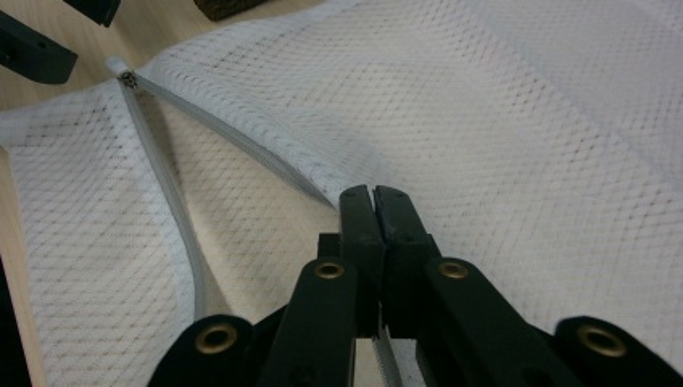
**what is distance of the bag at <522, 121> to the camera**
Estimated at 218 millimetres.

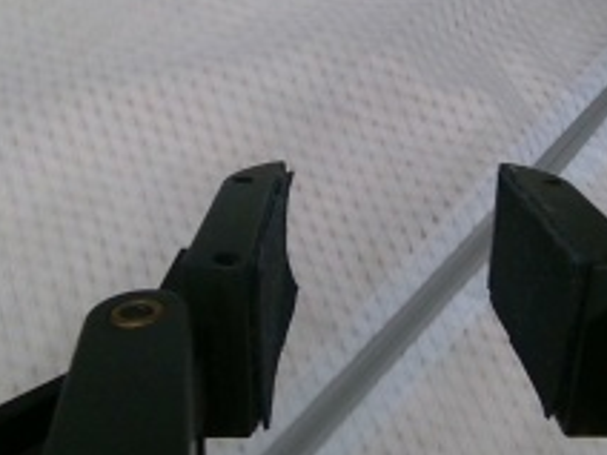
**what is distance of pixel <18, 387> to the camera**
Estimated at 188 millimetres.

